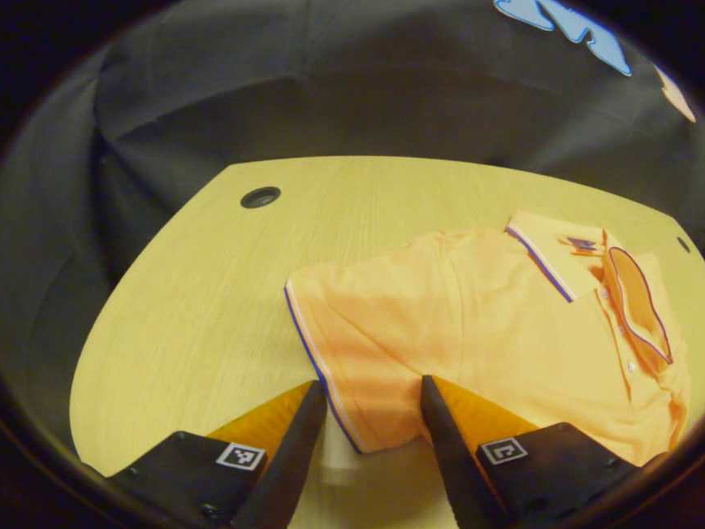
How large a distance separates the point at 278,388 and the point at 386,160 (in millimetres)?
405

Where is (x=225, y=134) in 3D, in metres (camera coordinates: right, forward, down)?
(-0.251, 0.404, -0.287)

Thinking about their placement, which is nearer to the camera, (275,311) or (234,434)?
(234,434)

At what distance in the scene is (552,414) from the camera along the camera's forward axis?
0.354ft

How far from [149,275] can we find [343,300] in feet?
0.757

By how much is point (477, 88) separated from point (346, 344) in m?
0.449

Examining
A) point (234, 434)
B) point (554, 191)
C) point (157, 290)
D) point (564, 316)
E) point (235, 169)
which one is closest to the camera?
point (234, 434)

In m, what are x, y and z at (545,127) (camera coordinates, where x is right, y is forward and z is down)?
(0.334, 0.301, -0.282)

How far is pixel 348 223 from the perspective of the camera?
0.275 meters

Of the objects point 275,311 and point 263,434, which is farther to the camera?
point 275,311

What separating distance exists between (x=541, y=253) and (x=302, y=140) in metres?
0.419

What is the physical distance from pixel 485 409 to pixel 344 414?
0.261 ft

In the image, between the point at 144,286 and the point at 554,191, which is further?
the point at 554,191

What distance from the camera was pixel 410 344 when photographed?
166 millimetres

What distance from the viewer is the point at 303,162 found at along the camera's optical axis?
0.418m

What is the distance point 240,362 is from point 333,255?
13.2 centimetres

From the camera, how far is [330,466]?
0.107 m

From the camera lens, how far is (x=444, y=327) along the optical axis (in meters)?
0.174

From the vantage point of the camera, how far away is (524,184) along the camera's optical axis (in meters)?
0.349

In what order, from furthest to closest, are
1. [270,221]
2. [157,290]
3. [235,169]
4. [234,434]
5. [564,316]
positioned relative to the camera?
[235,169], [270,221], [157,290], [564,316], [234,434]

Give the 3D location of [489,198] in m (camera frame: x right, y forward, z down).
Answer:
(0.185, 0.309, -0.104)

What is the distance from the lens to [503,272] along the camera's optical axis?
203 millimetres

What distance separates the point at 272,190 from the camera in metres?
0.345
